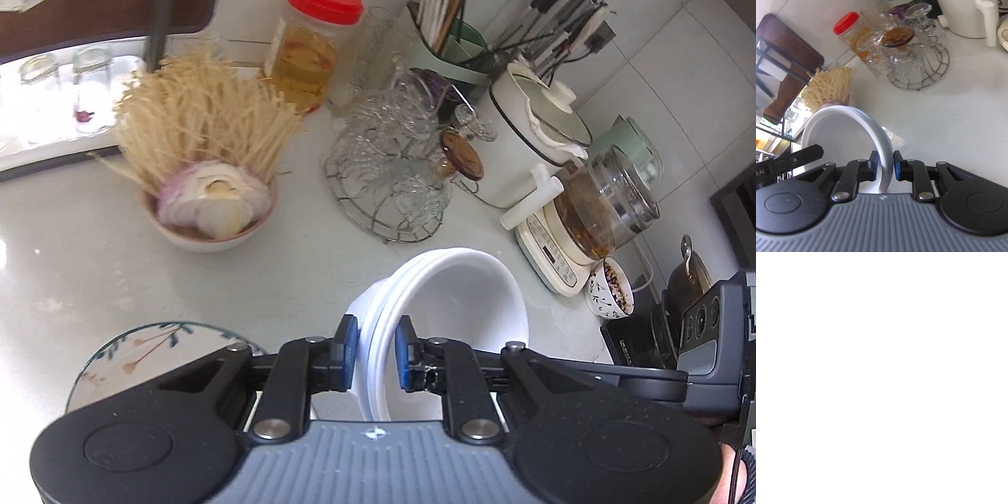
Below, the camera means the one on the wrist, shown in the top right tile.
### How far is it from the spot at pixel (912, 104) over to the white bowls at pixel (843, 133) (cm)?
18.5

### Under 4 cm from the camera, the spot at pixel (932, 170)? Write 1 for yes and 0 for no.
0

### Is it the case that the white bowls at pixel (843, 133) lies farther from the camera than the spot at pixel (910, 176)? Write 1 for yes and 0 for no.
1

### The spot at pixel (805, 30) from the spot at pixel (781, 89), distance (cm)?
23.3

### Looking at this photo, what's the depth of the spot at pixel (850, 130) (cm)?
17.0

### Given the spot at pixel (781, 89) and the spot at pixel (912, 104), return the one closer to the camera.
spot at pixel (912, 104)

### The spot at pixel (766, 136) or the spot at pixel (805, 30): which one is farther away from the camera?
spot at pixel (766, 136)

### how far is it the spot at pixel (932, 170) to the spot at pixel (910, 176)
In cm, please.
1.6

